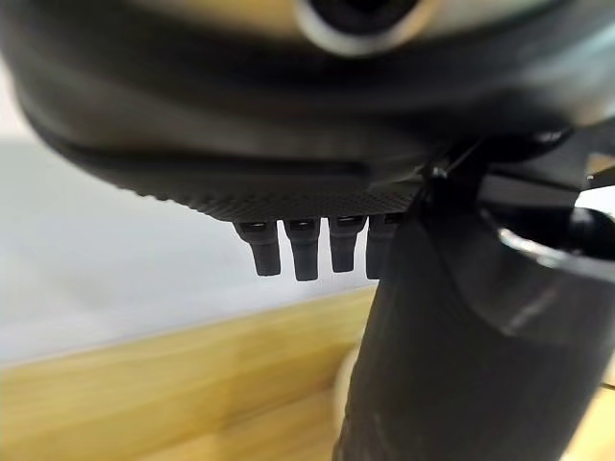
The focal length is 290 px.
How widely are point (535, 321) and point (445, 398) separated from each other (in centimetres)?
2.5

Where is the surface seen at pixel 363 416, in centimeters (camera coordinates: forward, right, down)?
(8.1, 1.2, 4.8)

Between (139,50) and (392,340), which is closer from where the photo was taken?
(139,50)

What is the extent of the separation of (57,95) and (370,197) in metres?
0.067

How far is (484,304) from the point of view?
0.178ft

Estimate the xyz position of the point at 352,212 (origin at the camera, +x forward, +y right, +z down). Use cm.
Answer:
(8.8, 0.9, -0.9)

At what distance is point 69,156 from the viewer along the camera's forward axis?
0.064 m

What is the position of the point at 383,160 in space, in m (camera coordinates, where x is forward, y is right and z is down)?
(0.061, 0.013, -0.017)

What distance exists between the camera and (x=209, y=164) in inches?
2.49

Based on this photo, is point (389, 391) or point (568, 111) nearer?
point (568, 111)

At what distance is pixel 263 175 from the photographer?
2.56 inches

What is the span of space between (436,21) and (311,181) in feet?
0.117

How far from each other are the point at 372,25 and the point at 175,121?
0.038m

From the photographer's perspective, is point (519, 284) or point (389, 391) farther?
point (389, 391)

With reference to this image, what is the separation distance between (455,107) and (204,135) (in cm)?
4.6

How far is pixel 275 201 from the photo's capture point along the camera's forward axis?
7.8cm

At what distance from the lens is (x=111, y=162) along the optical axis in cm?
6.4

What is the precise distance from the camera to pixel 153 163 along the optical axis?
6.4cm

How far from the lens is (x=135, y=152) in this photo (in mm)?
61

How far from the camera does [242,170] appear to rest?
2.52 inches
